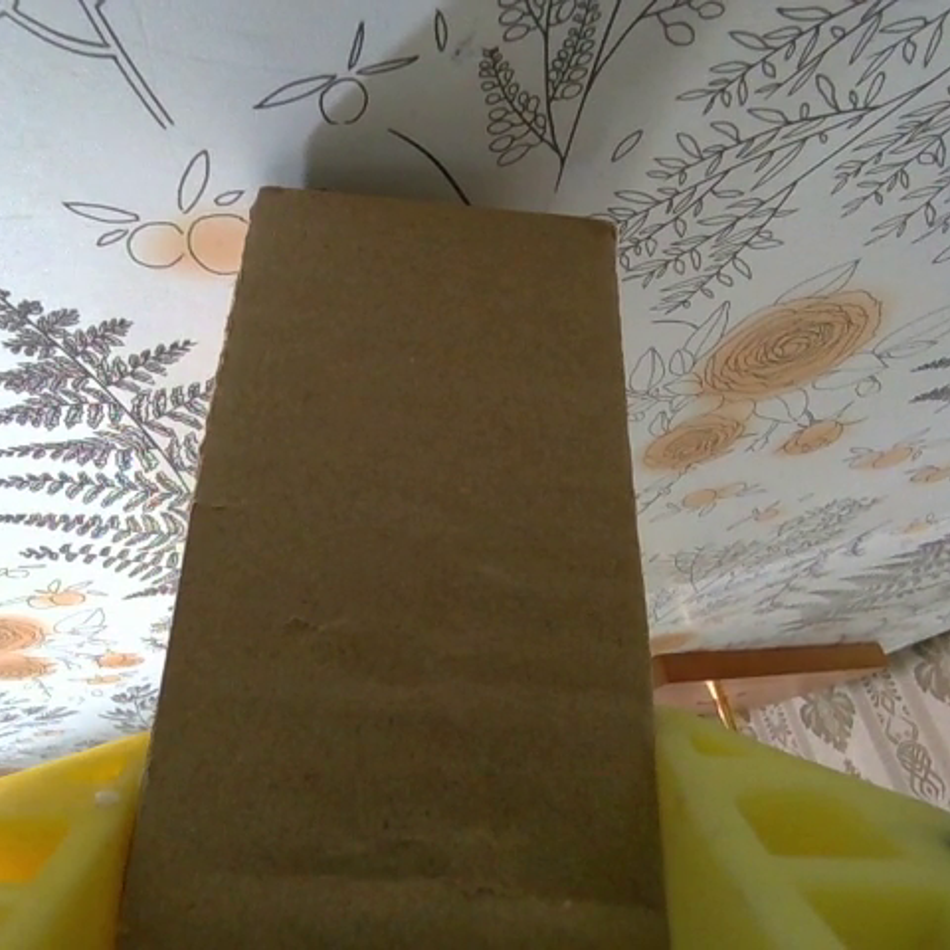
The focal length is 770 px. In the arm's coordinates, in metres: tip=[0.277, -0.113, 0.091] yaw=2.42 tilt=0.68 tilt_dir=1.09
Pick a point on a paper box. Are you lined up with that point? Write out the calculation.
Paper box: at (402, 594)
Spot straight below the gripper: (297, 272)
Offset right in the image ≈ 0.004 m
Offset up in the image ≈ 0.020 m (as if seen from straight overhead; perspective puts the point's pixel below the landing spot)
Image right, in the arm's axes = (cos(yaw), sin(yaw)) = (cos(2.42), sin(2.42)) = (-0.751, 0.661)
Image up, in the arm's axes = (-sin(yaw), cos(yaw)) = (-0.661, -0.751)
Move = offset right · image right + offset up · image up = 0.004 · (-0.751, 0.661) + 0.020 · (-0.661, -0.751) = (-0.016, -0.012) m
New position = tip + move = (0.277, -0.113) + (-0.016, -0.012) = (0.261, -0.125) m
Distance to move = √((-0.016)² + (-0.012)²) = 0.02000 m
Lined up (within 0.02 m)? 0.02000 ≥ 0.02, so no
